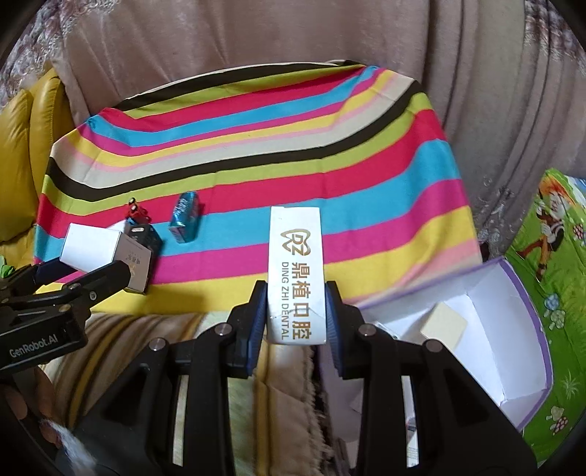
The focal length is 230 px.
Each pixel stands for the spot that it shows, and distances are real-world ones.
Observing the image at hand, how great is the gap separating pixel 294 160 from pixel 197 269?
0.821 ft

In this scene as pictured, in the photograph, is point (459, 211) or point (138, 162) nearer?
point (459, 211)

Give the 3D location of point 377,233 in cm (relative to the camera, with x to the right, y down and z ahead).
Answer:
(10.0, 0.6, 26.8)

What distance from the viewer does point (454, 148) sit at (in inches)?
23.72

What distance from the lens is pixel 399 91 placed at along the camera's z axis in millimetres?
352

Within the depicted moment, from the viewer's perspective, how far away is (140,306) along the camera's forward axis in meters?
0.212

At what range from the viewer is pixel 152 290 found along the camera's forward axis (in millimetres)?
227

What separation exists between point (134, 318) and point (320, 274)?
206 mm

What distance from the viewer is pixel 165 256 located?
260 mm

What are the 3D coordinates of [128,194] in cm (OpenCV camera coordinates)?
(-33.7, -6.7, 35.9)

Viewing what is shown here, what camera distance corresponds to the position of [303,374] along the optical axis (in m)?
0.153

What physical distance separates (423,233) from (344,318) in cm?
18.8

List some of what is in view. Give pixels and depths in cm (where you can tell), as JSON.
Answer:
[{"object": "open purple-edged carton", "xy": [513, 330]}, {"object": "white dental box", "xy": [296, 271], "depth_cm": 11.5}, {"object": "striped cloth", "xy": [256, 154], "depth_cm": 41.5}, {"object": "teal box", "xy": [185, 216], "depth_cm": 26.3}]

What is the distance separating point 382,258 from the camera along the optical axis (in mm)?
246

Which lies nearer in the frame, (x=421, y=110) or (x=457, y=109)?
(x=421, y=110)

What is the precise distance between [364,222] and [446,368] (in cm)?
23.9

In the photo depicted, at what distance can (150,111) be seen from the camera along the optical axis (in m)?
0.523

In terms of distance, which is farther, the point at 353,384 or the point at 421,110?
the point at 421,110
